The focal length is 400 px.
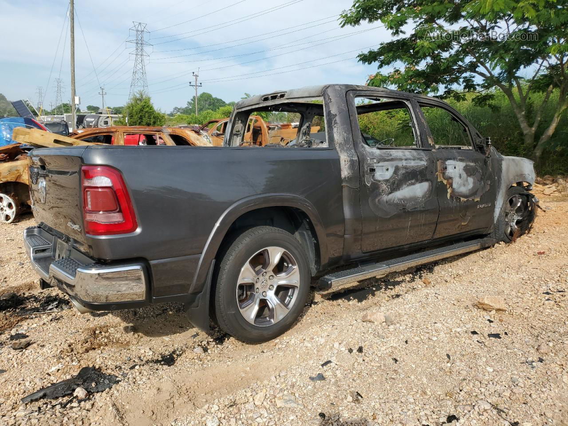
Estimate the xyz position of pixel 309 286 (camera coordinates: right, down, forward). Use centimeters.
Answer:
(20, 57, 315)

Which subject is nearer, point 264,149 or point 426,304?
point 264,149

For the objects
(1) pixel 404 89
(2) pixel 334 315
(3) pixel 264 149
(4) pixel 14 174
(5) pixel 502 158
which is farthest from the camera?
(1) pixel 404 89

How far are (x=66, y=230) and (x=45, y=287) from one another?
75 centimetres

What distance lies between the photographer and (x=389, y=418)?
2133 mm

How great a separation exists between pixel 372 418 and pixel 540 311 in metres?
2.08

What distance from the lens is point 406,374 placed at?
8.27 ft

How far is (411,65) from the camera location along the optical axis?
9.59m

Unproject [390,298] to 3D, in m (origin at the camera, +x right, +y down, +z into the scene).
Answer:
(1.00, 0.80, 3.80)

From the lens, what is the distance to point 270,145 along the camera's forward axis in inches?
140

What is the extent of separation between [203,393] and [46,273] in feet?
4.48

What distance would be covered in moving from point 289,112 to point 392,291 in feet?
7.28

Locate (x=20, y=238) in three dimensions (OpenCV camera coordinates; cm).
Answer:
(-409, 40, 627)

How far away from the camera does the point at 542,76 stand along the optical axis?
9125 mm

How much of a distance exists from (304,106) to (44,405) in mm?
3342

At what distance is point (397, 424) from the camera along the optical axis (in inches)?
82.0

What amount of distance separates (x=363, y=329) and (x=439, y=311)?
767 millimetres

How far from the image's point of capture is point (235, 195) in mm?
2650

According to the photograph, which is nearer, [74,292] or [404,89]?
[74,292]

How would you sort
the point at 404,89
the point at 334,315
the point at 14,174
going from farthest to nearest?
the point at 404,89, the point at 14,174, the point at 334,315

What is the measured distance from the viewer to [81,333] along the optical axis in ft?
10.4

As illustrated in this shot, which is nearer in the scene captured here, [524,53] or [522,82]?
[524,53]

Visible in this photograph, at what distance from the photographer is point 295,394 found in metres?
2.36
